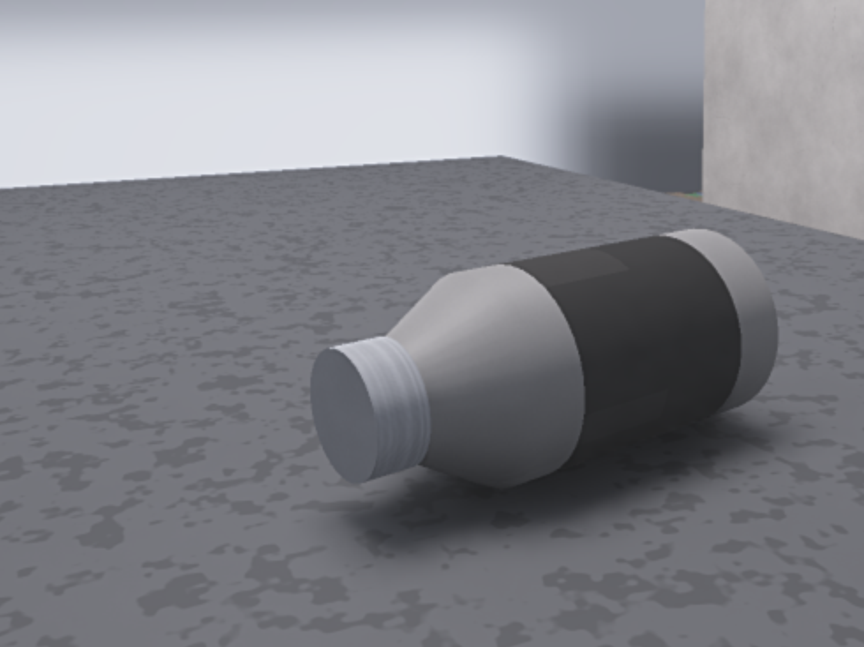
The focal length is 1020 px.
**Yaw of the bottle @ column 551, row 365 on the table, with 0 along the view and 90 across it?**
58 deg

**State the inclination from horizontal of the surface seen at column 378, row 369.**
37 deg

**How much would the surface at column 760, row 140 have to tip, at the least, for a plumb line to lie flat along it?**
0 deg

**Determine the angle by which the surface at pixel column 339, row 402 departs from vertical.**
0 deg

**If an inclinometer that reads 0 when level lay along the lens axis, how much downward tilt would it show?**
15 deg

